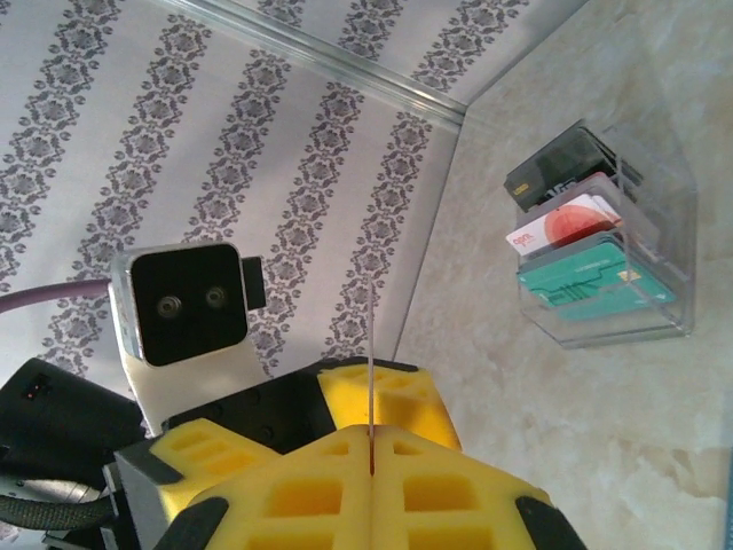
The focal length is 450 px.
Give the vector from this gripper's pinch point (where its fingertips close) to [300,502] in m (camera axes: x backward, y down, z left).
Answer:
(0.021, 0.001, 0.011)

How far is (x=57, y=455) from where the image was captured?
19.3cm

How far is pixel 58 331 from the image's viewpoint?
2.163 ft

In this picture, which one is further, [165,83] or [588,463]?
[165,83]

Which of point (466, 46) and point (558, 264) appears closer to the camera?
point (558, 264)

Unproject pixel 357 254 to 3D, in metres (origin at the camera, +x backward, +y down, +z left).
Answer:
(-0.778, -0.043, 0.015)

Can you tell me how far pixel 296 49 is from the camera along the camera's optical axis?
2.443ft

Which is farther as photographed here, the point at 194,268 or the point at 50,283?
the point at 50,283

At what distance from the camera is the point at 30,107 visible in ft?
2.163

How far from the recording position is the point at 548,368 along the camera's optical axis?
0.359m

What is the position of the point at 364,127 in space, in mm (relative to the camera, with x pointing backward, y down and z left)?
(-788, -266, 3)

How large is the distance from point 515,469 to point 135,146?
686mm

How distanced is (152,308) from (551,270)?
9.85 inches

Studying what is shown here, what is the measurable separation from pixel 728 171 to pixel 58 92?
81.8cm

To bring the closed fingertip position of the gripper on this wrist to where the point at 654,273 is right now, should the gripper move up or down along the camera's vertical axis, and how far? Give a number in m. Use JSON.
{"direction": "up", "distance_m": 0.039}

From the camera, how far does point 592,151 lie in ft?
0.907

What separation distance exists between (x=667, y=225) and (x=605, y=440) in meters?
0.140

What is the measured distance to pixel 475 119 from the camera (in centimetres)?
70.9

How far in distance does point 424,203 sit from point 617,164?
1.807ft

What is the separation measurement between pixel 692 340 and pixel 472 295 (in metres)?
0.285

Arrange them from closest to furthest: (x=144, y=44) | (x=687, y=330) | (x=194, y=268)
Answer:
(x=194, y=268), (x=687, y=330), (x=144, y=44)

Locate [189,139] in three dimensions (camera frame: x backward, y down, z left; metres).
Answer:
(-0.716, -0.224, 0.283)

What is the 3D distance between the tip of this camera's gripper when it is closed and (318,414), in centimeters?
8.8

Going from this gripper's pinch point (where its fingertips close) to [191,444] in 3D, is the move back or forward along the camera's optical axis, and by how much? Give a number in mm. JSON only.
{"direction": "forward", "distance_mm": 32}

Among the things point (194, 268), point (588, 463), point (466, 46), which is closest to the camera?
point (194, 268)

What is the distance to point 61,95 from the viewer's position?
67.0 cm

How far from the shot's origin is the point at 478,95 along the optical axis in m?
0.745
